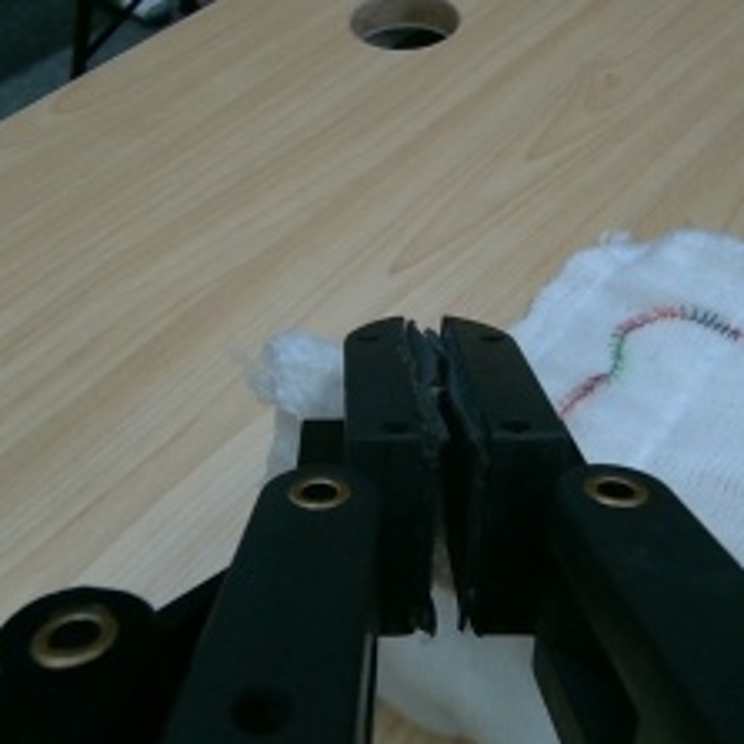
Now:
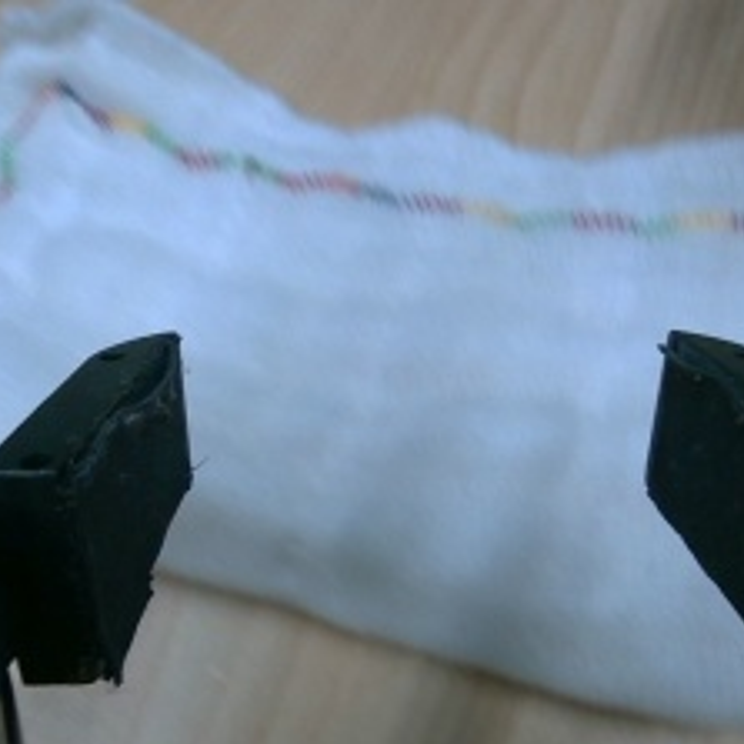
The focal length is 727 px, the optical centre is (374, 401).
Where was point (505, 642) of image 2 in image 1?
out of view
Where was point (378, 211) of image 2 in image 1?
out of view
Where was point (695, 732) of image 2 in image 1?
out of view
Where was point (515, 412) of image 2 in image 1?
out of view
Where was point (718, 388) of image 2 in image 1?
on the gripper
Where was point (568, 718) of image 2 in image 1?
out of view
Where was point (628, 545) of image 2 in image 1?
out of view
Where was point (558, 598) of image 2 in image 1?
out of view
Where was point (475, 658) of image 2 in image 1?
out of view
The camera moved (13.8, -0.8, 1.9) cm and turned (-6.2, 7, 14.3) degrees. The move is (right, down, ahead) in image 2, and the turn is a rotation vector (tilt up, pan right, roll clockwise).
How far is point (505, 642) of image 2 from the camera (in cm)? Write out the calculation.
Same point in image 1: out of view, so can't triangulate
Estimated depth: about 14.3 cm
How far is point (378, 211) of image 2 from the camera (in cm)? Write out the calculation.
Same point in image 1: out of view, so can't triangulate
Estimated depth: about 19.6 cm
